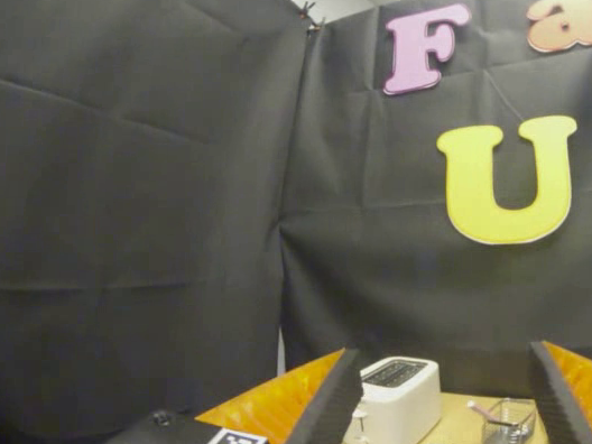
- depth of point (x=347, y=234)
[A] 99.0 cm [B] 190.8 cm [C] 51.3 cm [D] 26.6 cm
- [A] 99.0 cm
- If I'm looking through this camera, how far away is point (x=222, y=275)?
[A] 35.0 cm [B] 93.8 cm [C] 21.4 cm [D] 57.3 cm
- [B] 93.8 cm
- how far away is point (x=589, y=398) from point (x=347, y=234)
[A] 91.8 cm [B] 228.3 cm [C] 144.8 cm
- [A] 91.8 cm
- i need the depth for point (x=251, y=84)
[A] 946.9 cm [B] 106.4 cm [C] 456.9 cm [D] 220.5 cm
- [B] 106.4 cm
